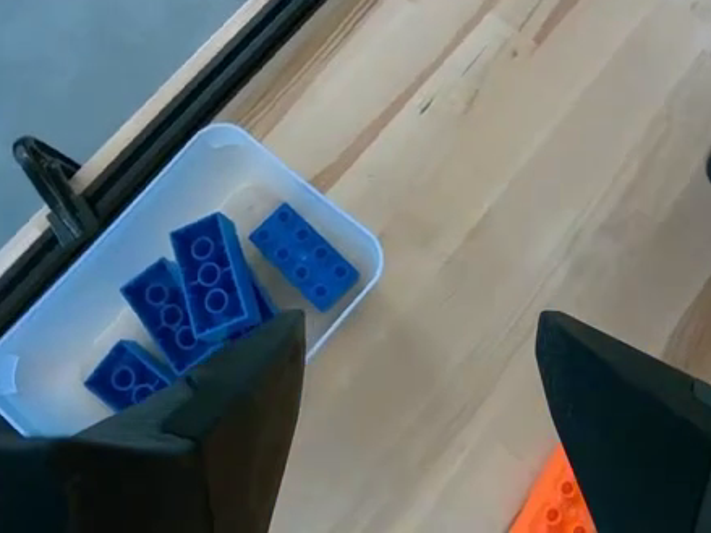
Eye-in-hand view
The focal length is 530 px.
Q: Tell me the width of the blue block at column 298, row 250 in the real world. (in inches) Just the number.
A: 1.3
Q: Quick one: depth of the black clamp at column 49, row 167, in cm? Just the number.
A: 32.2
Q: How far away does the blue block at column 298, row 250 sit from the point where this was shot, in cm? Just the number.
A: 31.6
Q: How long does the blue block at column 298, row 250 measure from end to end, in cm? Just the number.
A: 6.6
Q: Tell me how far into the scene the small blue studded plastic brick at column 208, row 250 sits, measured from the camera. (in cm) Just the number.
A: 30.3
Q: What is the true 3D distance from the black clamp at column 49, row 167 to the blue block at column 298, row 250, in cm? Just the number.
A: 16.4
